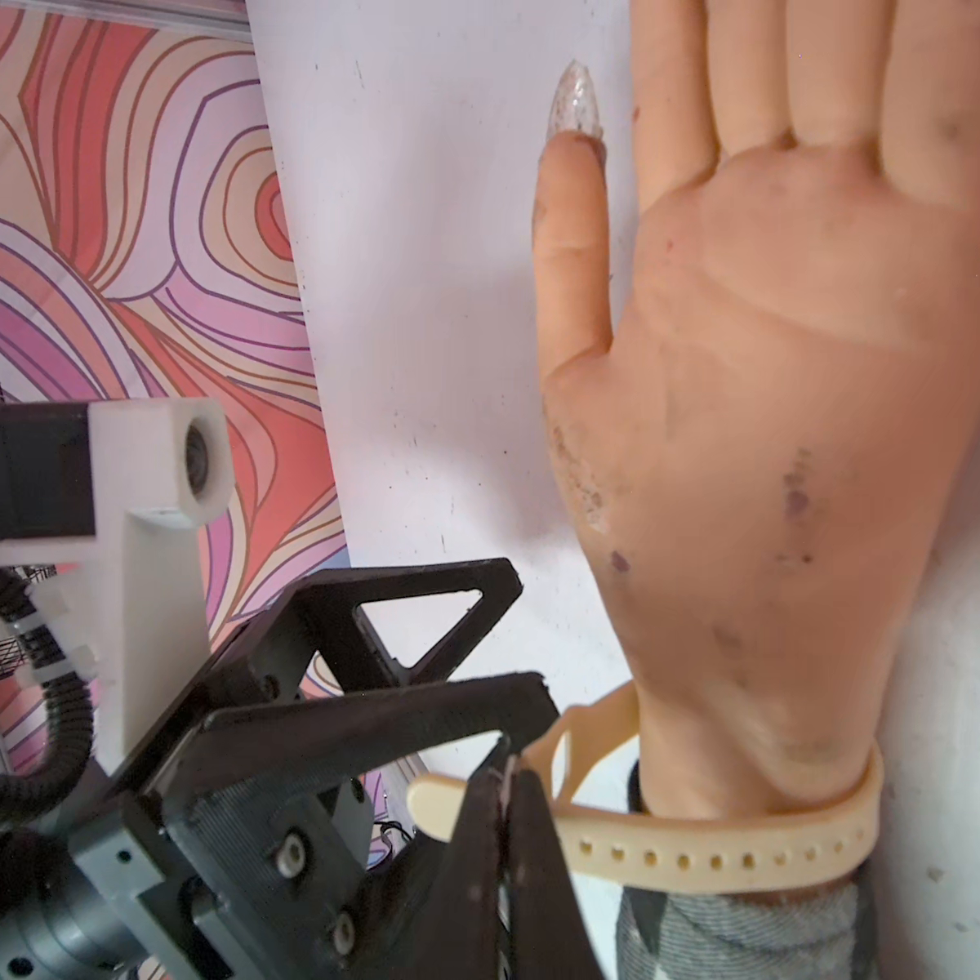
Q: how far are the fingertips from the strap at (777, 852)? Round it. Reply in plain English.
My estimate: 2 in.
